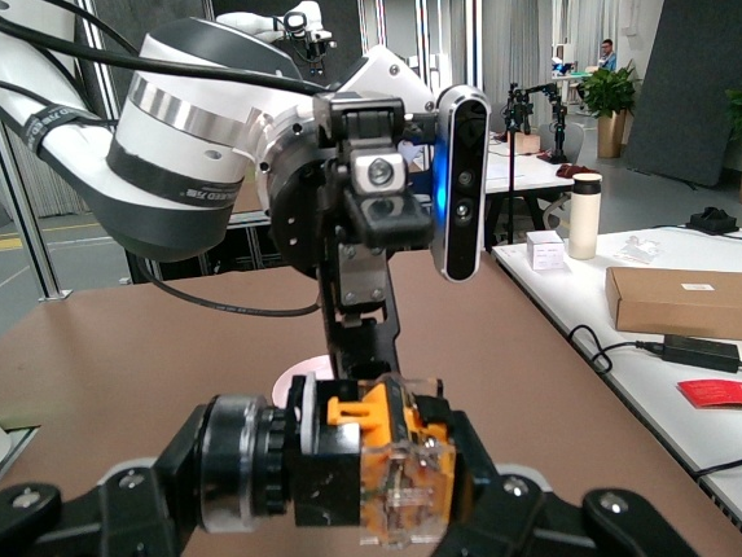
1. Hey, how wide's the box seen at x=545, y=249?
around 0.09 m
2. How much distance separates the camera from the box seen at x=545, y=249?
around 1.25 m
